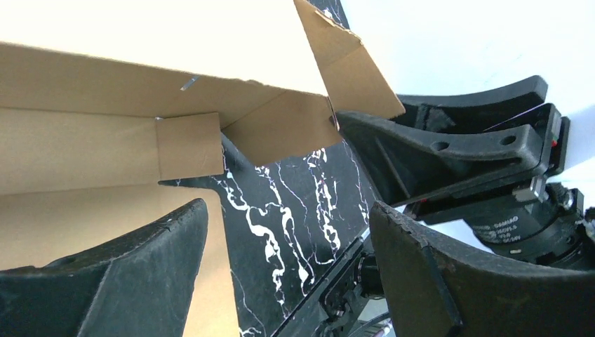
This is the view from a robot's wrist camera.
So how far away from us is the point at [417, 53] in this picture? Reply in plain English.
It's 55.1 cm away.

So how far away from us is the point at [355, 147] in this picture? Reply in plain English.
It's 22.3 cm away.

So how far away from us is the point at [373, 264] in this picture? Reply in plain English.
It's 43.6 cm away.

